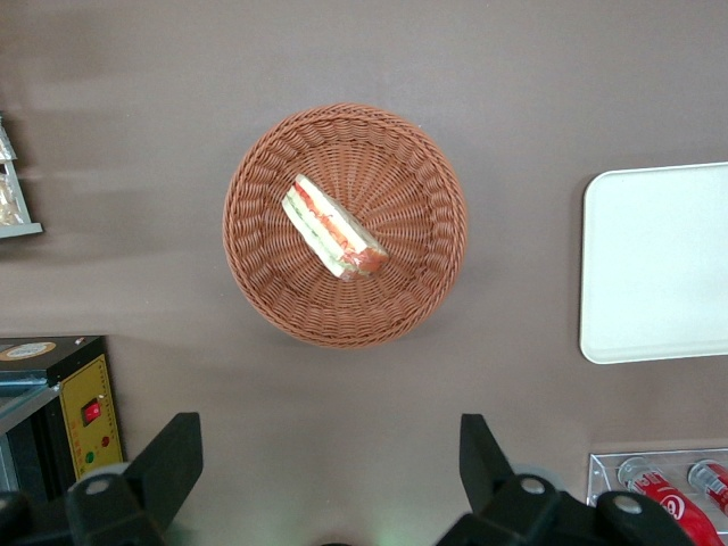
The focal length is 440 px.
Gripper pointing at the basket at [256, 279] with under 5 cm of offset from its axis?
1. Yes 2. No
2. No
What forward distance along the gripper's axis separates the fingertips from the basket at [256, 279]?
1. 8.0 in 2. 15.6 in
2. 15.6 in
